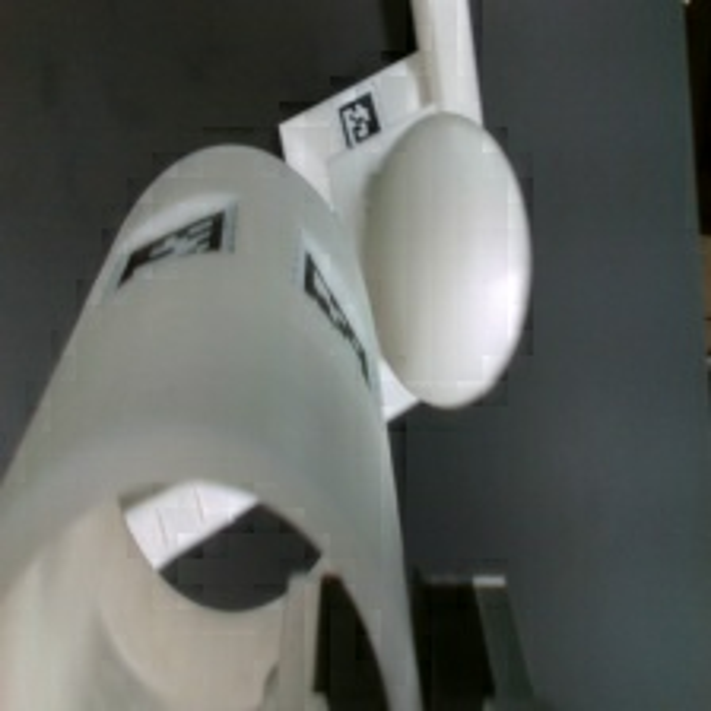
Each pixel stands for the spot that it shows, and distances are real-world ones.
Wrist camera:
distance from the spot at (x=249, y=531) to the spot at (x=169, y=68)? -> I'd say 15.8cm.
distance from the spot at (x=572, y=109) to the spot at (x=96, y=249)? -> I'd say 29.0cm.
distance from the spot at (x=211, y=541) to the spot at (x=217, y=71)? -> I'd say 15.6cm.
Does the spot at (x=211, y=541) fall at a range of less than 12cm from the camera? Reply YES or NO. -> NO
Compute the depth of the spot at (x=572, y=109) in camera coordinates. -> The depth is 32.3cm.
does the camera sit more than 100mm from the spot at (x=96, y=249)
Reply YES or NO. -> YES
